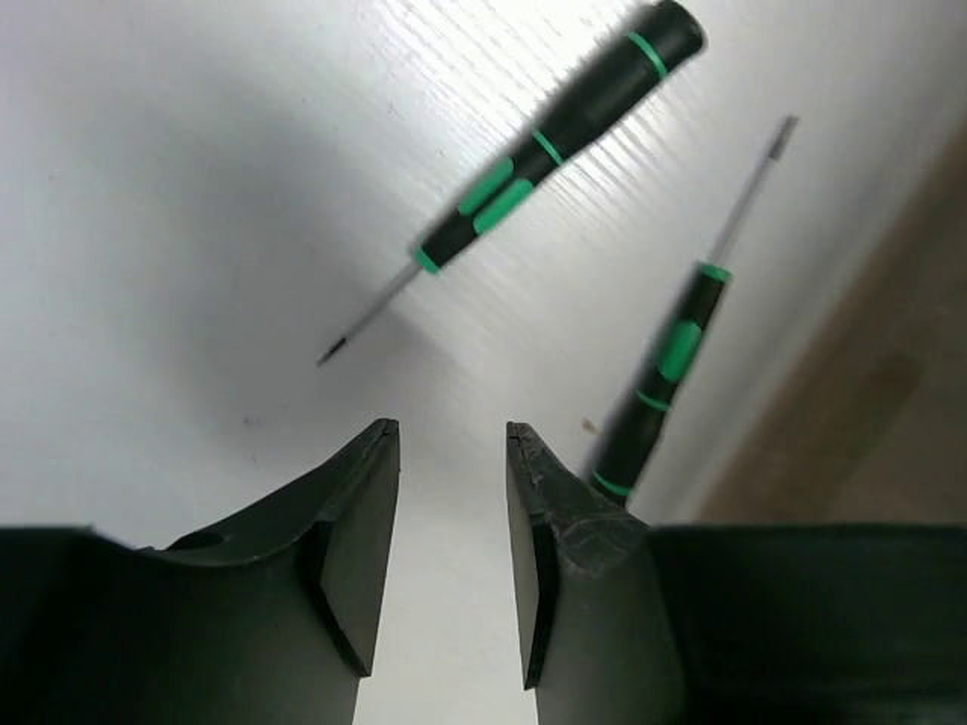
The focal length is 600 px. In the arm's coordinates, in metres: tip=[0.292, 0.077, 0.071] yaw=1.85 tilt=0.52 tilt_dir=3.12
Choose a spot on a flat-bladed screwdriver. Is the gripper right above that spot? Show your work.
Flat-bladed screwdriver: at (667, 37)
Where the gripper would land: (430, 354)
Gap right in the picture ≈ 0.063 m
Gap up in the picture ≈ 0.094 m
Picture right, in the arm's axes = (cos(yaw), sin(yaw)) = (cos(1.85), sin(1.85)) = (-0.276, 0.961)
Picture up, in the arm's axes = (-sin(yaw), cos(yaw)) = (-0.961, -0.276)
Move = gap right × picture right + gap up × picture up = 0.063 × (-0.276, 0.961) + 0.094 × (-0.961, -0.276) = (-0.108, 0.035) m
Target = tip + move = (0.292, 0.077) + (-0.108, 0.035) = (0.184, 0.112) m
Length of the move = √((-0.108)² + 0.035²) = 0.114 m
Lined up (within 0.02 m)? 0.114 ≥ 0.02, so no
